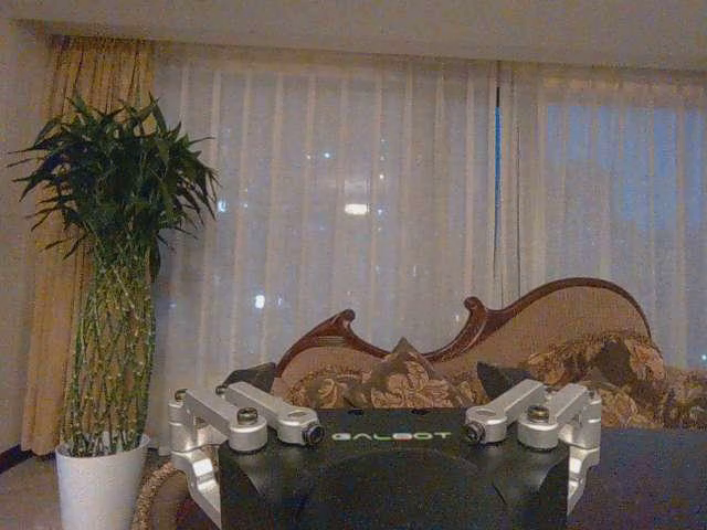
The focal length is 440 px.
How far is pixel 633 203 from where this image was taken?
264.8 cm

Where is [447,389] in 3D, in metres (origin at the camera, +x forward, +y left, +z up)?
(1.599, -0.339, -0.438)

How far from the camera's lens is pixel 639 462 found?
1.818 feet

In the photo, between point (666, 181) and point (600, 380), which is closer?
point (600, 380)

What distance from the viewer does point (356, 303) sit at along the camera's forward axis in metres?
2.540

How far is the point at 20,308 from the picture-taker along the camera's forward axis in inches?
90.56

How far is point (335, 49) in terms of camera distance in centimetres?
245.2

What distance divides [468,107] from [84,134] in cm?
202.0

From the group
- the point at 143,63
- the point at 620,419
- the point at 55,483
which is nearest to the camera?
the point at 620,419

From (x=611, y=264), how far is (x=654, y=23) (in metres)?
1.274

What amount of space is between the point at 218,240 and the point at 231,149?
0.540 meters

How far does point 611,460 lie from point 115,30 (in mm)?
2826

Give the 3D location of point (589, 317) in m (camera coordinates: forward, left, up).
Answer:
(1.889, -1.018, -0.206)

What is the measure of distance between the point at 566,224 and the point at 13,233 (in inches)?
120.82

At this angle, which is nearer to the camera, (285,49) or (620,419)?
(620,419)

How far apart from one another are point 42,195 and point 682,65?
3654 mm

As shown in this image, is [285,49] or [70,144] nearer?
[70,144]

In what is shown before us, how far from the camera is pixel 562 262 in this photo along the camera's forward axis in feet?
8.565

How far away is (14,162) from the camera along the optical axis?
86.66 inches

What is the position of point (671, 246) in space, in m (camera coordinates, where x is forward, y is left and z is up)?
(2.632, -1.920, 0.142)

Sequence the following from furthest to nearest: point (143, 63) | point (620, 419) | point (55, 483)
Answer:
point (143, 63), point (55, 483), point (620, 419)

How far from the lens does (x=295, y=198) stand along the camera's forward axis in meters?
2.561

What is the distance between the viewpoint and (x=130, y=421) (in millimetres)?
1816
